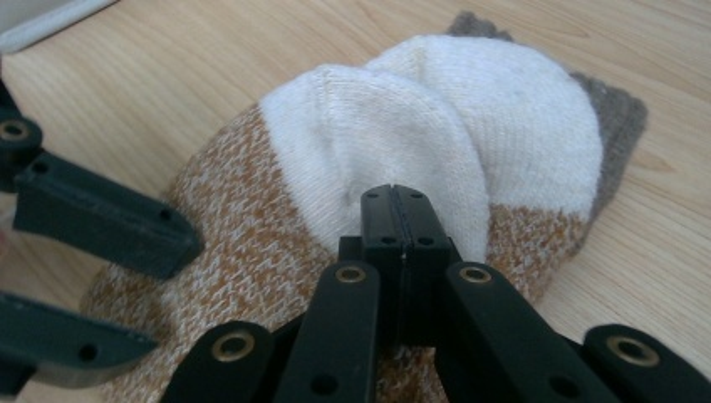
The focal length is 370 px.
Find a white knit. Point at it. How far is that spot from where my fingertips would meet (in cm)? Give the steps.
Where the fingertips would meet: pixel (383, 222), depth ≈ 11.2 cm
White knit: pixel (369, 131), depth ≈ 9.4 cm
Ahead = object depth − fingertip depth = 9.4 − 11.2 = -1.8 cm
Right of the fingertips ≈ -0.5 cm
Down from the fingertips ≈ -2.4 cm
Total distance = √(ahead² + right² + down²) = √((-1.8)² + (-0.5)² + (-2.4)²) = 3.0 cm
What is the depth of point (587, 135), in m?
0.096
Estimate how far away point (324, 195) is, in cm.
9.0
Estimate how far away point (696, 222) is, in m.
0.144
